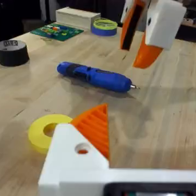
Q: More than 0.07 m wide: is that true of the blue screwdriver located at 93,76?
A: No
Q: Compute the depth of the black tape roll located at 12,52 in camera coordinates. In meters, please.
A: 0.550 m, roughly.
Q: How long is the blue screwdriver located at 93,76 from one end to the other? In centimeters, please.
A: I'd say 21.9 cm.
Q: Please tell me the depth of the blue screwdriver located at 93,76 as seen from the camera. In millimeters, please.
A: Roughly 500 mm.
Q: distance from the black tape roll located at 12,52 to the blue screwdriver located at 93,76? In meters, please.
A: 0.246 m
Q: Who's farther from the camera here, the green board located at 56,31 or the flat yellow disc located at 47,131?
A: My answer is the green board.
